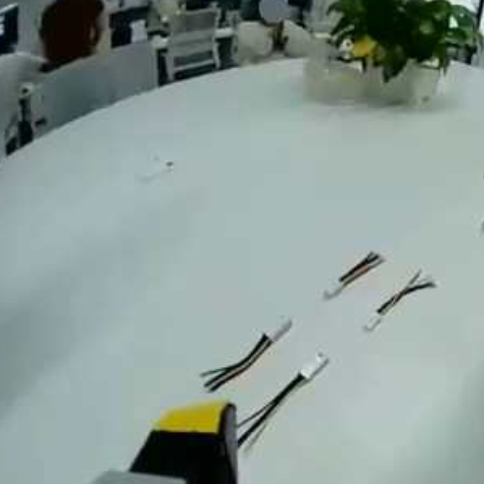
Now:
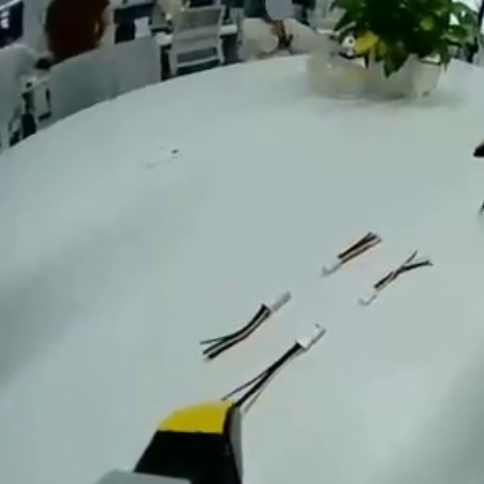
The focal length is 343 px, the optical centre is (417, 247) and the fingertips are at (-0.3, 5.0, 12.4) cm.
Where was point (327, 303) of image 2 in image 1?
[330, 330]
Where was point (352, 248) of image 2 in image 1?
[353, 269]
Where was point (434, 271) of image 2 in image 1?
[438, 291]
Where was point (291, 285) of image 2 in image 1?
[292, 312]
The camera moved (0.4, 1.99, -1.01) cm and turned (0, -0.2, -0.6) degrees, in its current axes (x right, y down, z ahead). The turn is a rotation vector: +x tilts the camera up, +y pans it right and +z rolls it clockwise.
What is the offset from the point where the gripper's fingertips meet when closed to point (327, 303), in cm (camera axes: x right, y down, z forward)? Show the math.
Match in image 1: (330, 330)
Lens distortion: small
Corrected for the turn = (330, 330) rotated by (0, 0.2, 0.6) degrees = (330, 329)
Disparity in y = 329 − 303 = 26 px
Pixels from centre = 329 − 247 = 82 px
Depth = (focal length × move down − pixels from centre × move ahead) ÷ disparity = (343 × 1.99 − 82 × (-1.01)) ÷ 26 = (682.57 − (-82.82)) ÷ 26 = 765.39 ÷ 26 = 29.4 cm
Right of the camera ≈ -8.0 cm
Down from the camera ≈ 4.9 cm
Offset = (right, down, depth) − fingertips = (-8.0, 4.9, 29.4) − (-0.3, 5.0, 12.4) = (-7.7, -0.1, 17.0) cm
Would closing now pinch that exact spot? no
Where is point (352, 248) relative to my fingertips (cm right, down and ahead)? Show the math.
Match in image 1: (353, 269)
Lens distortion: small
Corrected for the turn = (353, 269) rotated by (0, 0.2, 0.6) degrees = (354, 268)
Disparity in y = 268 − 248 = 20 px
Pixels from centre = 268 − 247 = 21 px
Depth = (focal length × move down − pixels from centre × move ahead) ÷ disparity = (343 × 1.99 − 21 × (-1.01)) ÷ 20 = (682.57 − (-21.21)) ÷ 20 = 703.78 ÷ 20 = 35.2 cm
Right of the camera = (x − centre x) × depth ÷ focal length = (352 − 417) × 35.2 ÷ 343 = -6.7 cm
Down from the camera = (y − centre y) × depth ÷ focal length = (248 − 247) × 35.2 ÷ 343 = 0.1 cm
Offset = (right, down, depth) − fingertips = (-6.7, 0.1, 35.2) − (-0.3, 5.0, 12.4) = (-6.4, -4.9, 22.8) cm
Would closing now pinch that exact spot? no
